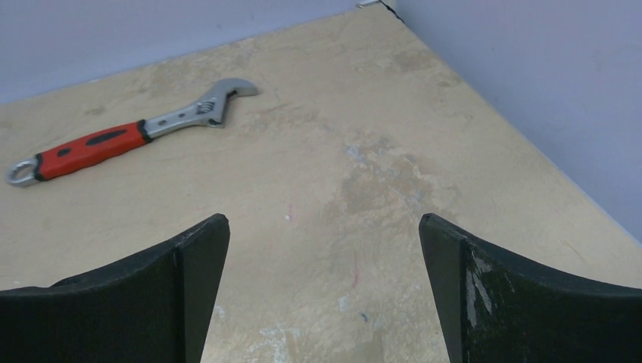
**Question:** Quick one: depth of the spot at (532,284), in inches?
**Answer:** ~2.8 in

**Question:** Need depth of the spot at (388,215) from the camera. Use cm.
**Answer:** ~27.0 cm

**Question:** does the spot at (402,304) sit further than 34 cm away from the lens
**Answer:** no

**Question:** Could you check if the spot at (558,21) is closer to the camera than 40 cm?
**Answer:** yes

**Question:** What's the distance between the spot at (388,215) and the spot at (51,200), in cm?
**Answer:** ~31.0 cm

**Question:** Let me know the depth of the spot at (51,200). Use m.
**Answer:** ~0.304 m

